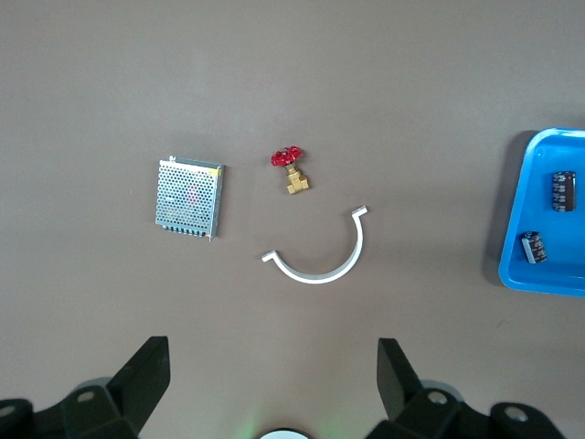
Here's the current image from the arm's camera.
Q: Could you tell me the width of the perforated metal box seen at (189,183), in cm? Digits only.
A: 10.6
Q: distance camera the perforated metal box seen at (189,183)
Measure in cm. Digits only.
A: 58.9
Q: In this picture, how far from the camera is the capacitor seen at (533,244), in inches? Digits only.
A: 22.5
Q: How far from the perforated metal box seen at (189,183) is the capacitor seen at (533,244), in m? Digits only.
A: 0.573
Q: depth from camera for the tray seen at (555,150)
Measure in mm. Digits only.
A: 566
